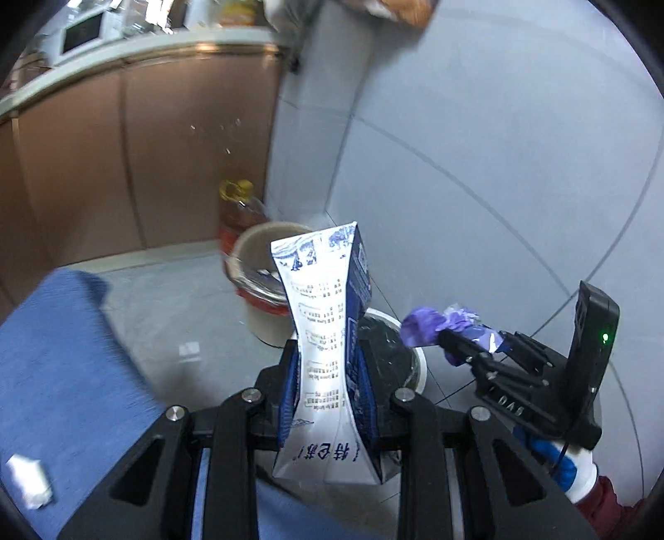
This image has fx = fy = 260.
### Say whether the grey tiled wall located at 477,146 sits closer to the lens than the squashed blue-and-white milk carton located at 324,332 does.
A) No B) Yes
A) No

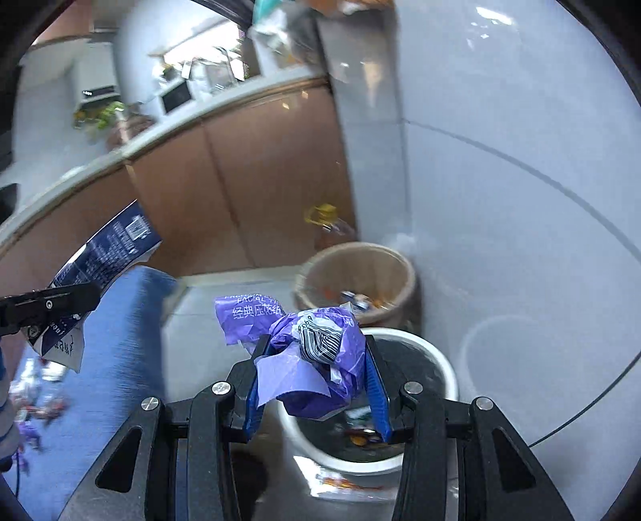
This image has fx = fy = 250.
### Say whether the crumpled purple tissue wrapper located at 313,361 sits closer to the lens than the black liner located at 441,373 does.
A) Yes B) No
A) Yes

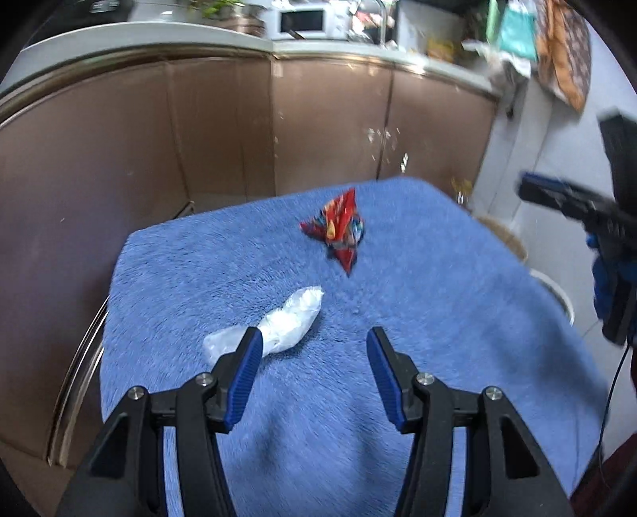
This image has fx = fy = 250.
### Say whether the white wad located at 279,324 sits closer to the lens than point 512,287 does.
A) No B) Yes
B) Yes

